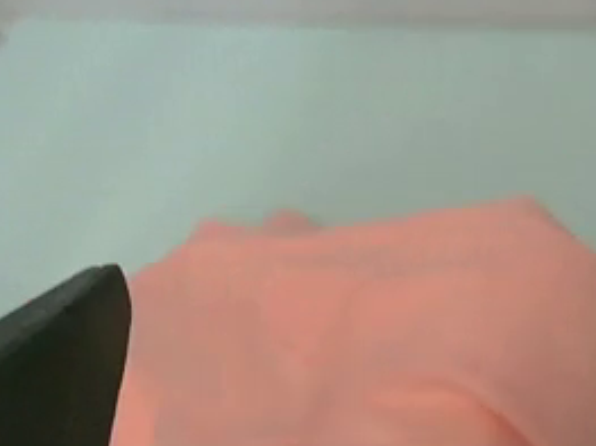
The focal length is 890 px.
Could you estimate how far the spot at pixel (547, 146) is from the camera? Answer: About 676 mm.
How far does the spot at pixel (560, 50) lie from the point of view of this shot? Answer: About 699 mm.
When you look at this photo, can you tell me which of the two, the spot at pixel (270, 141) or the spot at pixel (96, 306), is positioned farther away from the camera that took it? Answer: The spot at pixel (270, 141).
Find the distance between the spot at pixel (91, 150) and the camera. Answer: About 890 mm.
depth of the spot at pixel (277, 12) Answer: About 736 mm.
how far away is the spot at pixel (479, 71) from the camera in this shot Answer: About 722 mm.
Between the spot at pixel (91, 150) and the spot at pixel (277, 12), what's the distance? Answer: About 259 mm.
